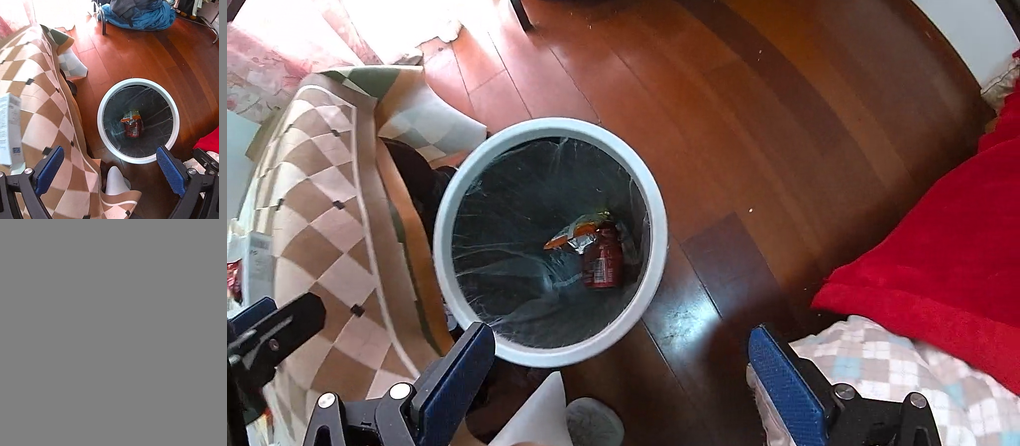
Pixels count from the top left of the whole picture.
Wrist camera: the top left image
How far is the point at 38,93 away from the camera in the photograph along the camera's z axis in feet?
0.53

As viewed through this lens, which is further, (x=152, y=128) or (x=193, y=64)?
(x=193, y=64)

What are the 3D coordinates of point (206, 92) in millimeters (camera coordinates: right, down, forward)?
(721, -130, 637)

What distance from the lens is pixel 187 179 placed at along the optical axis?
0.06m

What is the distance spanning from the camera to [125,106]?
47.6 cm

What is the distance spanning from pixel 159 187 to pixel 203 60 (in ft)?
3.42

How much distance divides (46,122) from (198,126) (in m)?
0.79

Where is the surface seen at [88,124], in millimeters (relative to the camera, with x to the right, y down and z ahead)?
(-105, 76, 579)

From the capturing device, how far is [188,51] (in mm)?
721

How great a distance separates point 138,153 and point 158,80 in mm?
475

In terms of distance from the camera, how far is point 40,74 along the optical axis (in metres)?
0.18

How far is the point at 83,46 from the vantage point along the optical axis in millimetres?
699

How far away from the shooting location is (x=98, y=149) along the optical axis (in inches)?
21.66

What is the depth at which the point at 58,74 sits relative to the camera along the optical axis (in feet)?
1.02

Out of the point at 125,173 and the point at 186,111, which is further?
the point at 186,111

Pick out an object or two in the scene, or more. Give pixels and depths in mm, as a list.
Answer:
- checked-cloth bench [42, 102]: 162 mm

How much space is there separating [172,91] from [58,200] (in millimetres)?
726
